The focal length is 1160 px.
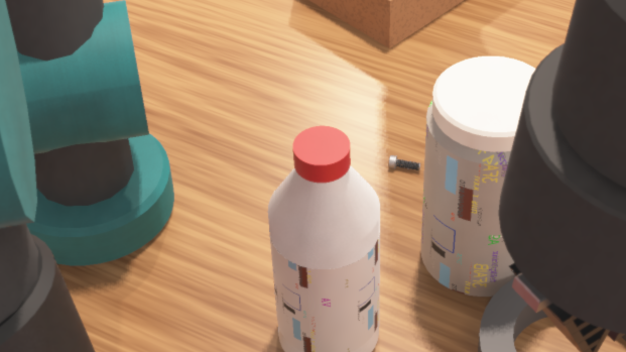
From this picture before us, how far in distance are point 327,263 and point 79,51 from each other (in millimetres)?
194

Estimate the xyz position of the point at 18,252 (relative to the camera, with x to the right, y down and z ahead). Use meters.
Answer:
(-0.087, 0.023, 0.348)

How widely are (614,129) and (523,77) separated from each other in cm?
36.8

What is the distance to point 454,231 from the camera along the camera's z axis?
0.685m

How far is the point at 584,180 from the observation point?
31.1cm

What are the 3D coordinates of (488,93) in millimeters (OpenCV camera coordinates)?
(99, -47, 650)

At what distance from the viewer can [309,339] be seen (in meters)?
0.670

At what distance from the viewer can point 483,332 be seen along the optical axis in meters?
0.675

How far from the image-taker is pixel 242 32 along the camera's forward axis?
0.926 meters

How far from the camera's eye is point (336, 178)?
0.600m

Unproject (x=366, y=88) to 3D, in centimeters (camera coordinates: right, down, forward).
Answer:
(4.0, -6.6, 87.2)

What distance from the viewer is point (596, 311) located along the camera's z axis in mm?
333

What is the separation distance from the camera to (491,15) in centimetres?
93.2

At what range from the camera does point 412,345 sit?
70.0cm
